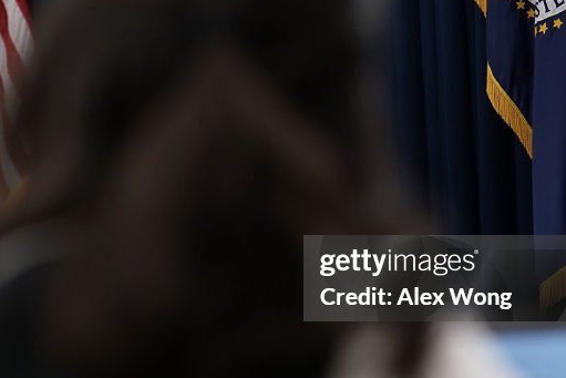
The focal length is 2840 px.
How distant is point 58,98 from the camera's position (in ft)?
4.67

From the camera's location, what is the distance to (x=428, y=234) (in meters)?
1.60

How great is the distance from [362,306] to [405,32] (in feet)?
26.3

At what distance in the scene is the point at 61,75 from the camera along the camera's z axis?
1416mm

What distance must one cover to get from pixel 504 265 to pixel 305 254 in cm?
760

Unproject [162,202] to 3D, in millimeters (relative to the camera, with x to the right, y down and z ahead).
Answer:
(-58, 6, 1363)

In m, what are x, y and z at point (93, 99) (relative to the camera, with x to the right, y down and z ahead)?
(-0.09, -0.04, 1.40)

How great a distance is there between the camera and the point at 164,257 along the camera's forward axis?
1.37 metres

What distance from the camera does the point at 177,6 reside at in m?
1.38

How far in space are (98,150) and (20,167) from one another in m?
0.12

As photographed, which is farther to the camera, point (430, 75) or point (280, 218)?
point (430, 75)

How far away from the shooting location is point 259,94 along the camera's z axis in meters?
1.37

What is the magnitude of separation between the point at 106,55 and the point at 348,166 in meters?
0.13

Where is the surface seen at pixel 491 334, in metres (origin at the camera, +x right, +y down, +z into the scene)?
(0.19, 0.14, 2.66)

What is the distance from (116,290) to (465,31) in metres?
7.90

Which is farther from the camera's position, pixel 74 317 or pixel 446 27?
pixel 446 27

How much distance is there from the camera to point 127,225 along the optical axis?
137cm

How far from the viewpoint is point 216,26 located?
138 cm

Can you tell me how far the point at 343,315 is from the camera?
152cm

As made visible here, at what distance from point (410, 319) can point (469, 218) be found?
7.89 metres

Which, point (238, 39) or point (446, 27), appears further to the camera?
point (446, 27)
